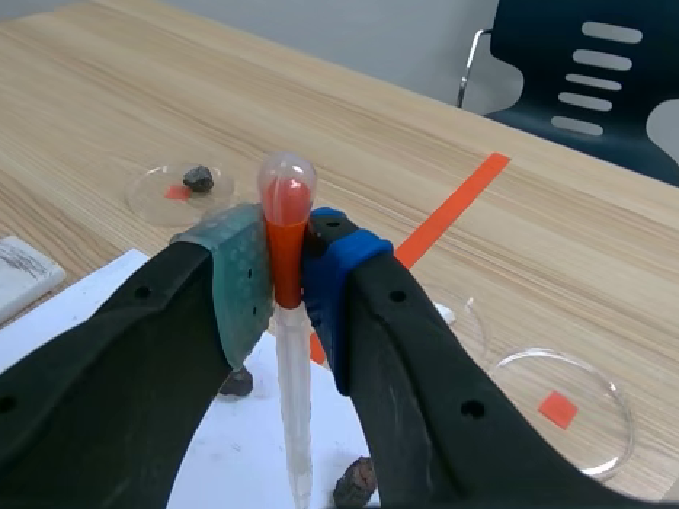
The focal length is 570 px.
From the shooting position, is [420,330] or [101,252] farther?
[101,252]

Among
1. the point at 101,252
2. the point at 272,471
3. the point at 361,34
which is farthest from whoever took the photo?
the point at 361,34

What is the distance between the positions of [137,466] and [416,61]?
130.7 cm

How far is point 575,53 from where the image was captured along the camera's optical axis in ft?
3.594

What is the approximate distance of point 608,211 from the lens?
52.5 centimetres

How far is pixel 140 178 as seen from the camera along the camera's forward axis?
20.35 inches

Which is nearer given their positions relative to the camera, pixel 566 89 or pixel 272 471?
pixel 272 471

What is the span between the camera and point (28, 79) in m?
0.641

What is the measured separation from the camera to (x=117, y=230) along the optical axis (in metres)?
0.462

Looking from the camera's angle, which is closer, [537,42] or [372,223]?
[372,223]

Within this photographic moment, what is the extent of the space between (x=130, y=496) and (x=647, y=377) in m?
0.396

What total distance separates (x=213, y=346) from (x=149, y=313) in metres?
0.022

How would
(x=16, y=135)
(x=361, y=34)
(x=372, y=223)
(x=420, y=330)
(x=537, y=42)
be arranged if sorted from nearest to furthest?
(x=420, y=330) < (x=372, y=223) < (x=16, y=135) < (x=537, y=42) < (x=361, y=34)

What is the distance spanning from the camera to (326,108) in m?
0.635

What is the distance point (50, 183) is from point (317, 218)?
1.515ft

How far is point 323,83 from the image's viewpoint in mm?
682

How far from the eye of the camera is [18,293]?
38.9 cm

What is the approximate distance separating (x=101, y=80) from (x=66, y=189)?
0.705ft

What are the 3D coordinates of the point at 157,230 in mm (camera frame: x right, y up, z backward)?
(-149, 20, -465)

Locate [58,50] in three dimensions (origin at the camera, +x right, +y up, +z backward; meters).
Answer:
(-0.356, 0.259, -0.702)

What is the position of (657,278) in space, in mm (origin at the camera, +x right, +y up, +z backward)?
(261, -20, -463)

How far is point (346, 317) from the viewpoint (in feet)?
0.331

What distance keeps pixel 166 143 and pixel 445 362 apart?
536 millimetres
